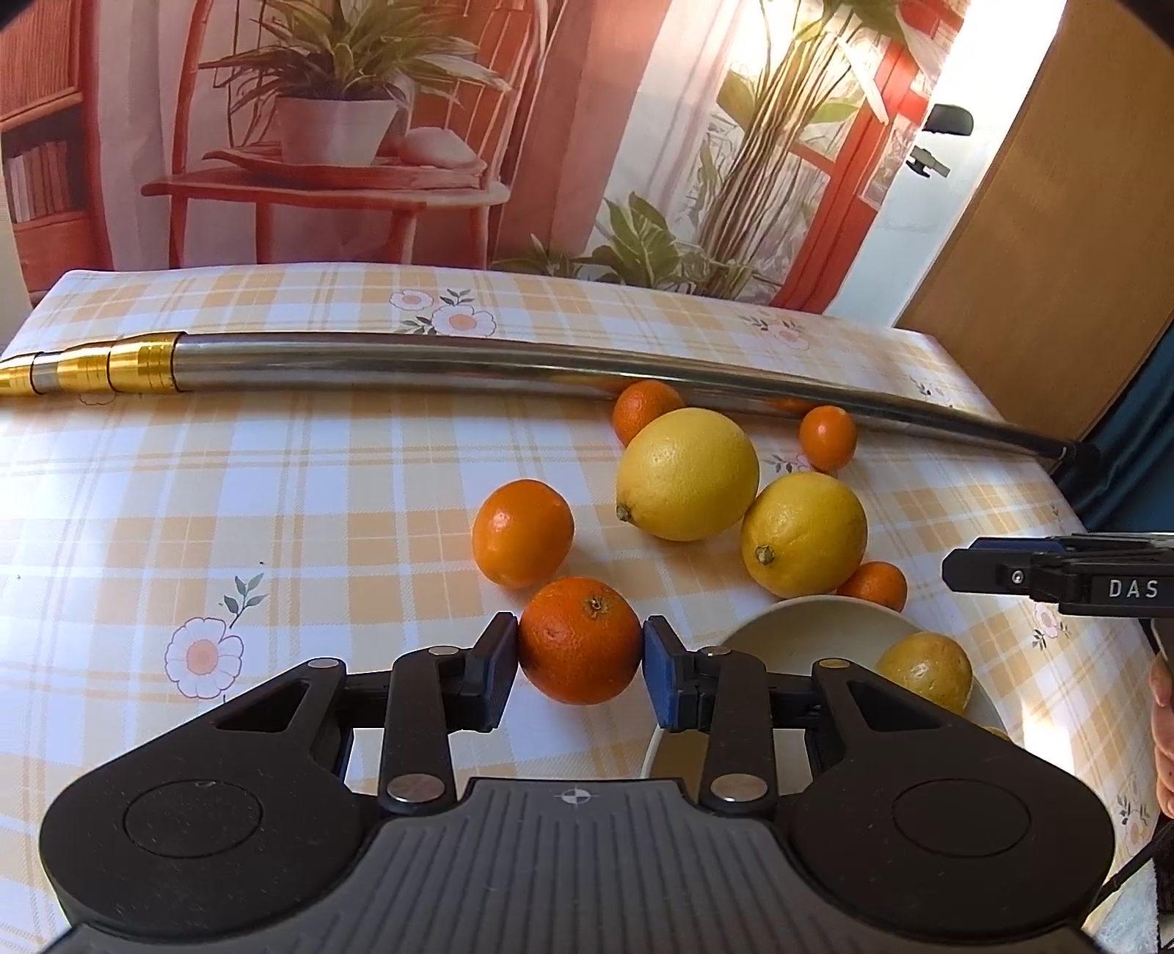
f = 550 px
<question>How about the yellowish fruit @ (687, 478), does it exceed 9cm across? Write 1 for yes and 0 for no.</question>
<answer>0</answer>
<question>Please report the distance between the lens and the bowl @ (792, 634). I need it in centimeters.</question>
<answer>Around 20.1cm.</answer>
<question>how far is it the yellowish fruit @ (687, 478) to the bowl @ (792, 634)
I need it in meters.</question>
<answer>About 0.075m apart.</answer>
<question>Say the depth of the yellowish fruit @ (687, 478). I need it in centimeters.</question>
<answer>Around 21.1cm.</answer>
